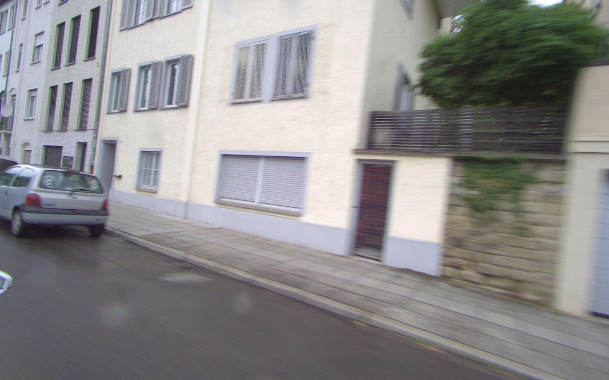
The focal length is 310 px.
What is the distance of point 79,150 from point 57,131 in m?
2.52

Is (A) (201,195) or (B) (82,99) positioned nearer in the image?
(A) (201,195)

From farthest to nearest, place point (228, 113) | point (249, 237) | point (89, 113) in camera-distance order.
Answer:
point (89, 113) → point (228, 113) → point (249, 237)

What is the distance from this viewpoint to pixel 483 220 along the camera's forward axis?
613cm

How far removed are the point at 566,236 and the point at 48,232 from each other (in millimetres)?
10596

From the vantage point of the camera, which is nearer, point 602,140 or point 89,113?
point 602,140

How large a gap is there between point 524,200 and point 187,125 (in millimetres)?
9970

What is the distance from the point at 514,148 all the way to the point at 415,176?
2003mm

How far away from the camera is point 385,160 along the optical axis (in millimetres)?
7213

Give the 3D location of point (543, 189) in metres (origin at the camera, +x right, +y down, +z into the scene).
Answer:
(4.37, -0.16, 5.76)

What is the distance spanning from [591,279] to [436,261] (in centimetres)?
241

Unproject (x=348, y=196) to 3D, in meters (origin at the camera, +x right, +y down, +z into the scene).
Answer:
(1.04, -0.04, 7.63)

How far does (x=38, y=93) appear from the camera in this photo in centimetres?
1827

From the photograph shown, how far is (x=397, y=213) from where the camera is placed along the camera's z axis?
7.03m

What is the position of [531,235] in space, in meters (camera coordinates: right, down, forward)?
(4.08, 0.64, 5.67)

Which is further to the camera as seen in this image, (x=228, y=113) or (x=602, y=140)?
(x=228, y=113)

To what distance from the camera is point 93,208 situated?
6.89 m

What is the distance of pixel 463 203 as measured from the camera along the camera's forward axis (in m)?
6.33

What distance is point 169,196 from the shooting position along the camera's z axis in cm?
1135

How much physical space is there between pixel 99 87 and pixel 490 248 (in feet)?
53.1

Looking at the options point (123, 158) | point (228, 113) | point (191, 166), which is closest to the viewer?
point (228, 113)

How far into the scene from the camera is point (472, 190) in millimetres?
6338

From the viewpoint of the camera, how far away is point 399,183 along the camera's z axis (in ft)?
23.1
